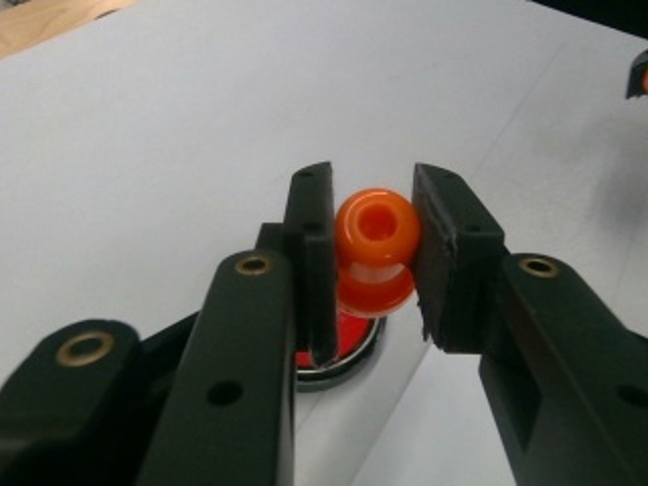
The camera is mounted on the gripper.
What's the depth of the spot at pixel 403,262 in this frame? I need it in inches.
4.0 inches

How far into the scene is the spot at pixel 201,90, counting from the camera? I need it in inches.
11.3 inches

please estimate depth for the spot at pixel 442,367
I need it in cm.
18.4 centimetres

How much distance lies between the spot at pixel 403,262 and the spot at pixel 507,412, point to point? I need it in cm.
4.0 centimetres

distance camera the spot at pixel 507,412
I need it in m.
0.071 metres

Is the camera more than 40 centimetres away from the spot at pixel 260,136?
no

